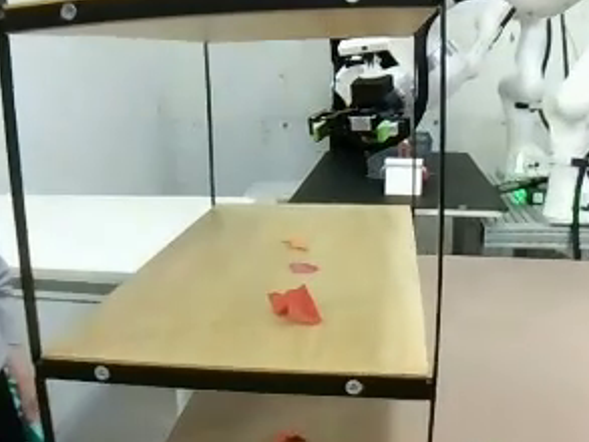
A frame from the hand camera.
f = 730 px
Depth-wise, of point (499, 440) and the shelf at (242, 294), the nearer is the shelf at (242, 294).
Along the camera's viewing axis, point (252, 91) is 358.1 cm out.
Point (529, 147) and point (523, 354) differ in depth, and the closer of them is point (523, 354).
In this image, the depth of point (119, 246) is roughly 123.2 cm.
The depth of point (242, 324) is 40.4 cm.
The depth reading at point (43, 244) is 125.6 cm.
